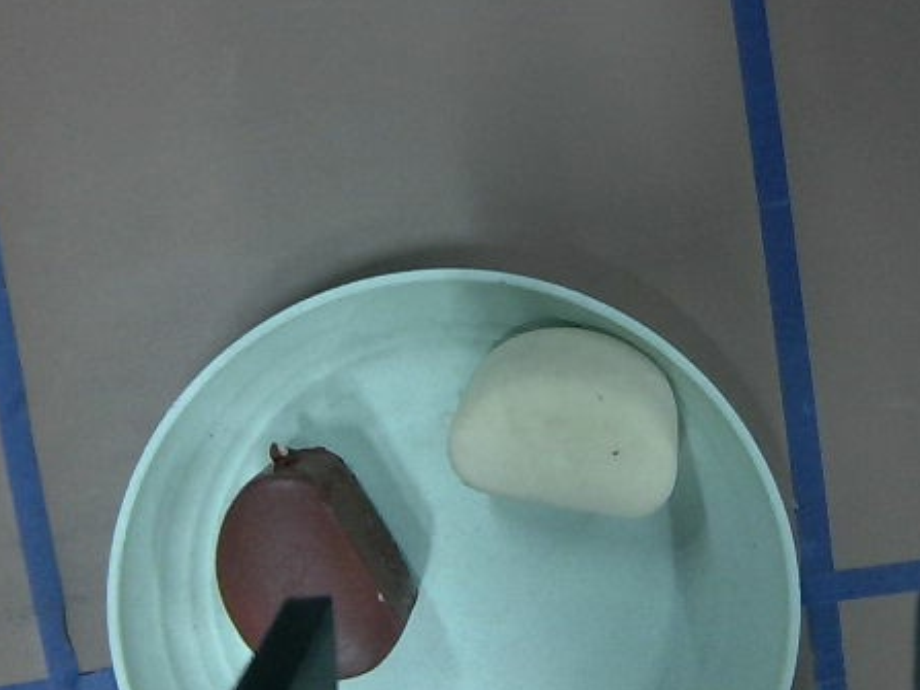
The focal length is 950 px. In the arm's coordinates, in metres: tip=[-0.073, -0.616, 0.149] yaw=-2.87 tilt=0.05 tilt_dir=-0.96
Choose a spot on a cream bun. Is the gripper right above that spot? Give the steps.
Cream bun: pixel (564, 419)
Going straight down, the gripper lands at: (597, 472)
Gap right in the image ≈ -0.008 m
Gap up in the image ≈ 0.015 m
Image right, in the arm's axes = (cos(yaw), sin(yaw)) = (cos(-2.87), sin(-2.87)) = (-0.963, -0.268)
Image up, in the arm's axes = (-sin(yaw), cos(yaw)) = (0.268, -0.963)
Move = gap right × image right + gap up × image up = -0.008 × (-0.963, -0.268) + 0.015 × (0.268, -0.963) = (0.012, -0.012) m
Target = tip + move = (-0.073, -0.616) + (0.012, -0.012) = (-0.061, -0.628) m
Length of the move = √(0.012² + (-0.012)²) = 0.017 m
Lined up (within 0.02 m)? 0.017 < 0.02, so yes
